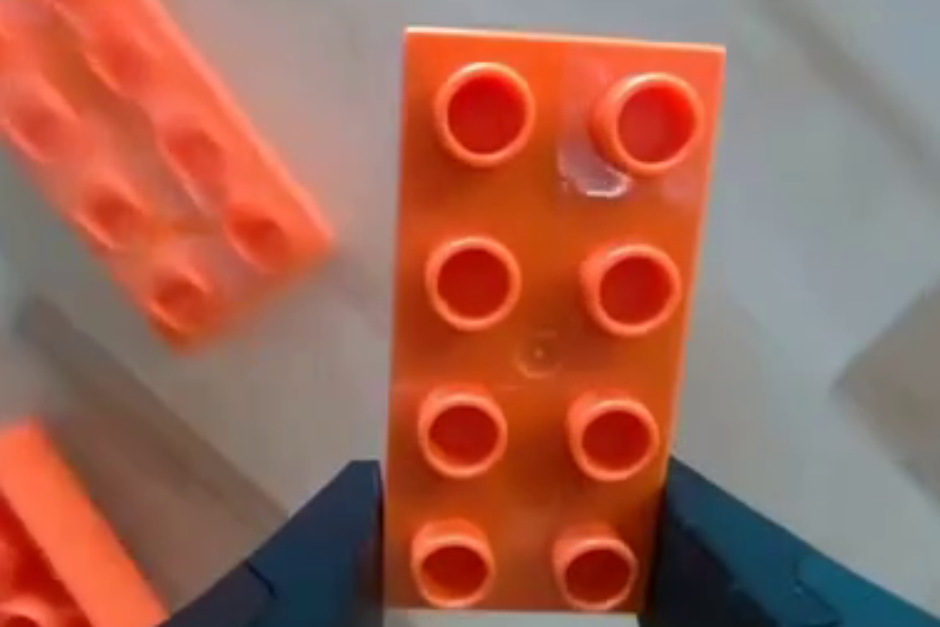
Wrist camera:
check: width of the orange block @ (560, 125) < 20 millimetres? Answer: Nope
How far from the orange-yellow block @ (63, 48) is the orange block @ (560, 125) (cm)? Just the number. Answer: 7.8
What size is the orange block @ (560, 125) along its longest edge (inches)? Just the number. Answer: 2.4
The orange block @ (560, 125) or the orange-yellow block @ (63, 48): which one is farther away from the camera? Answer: orange-yellow block
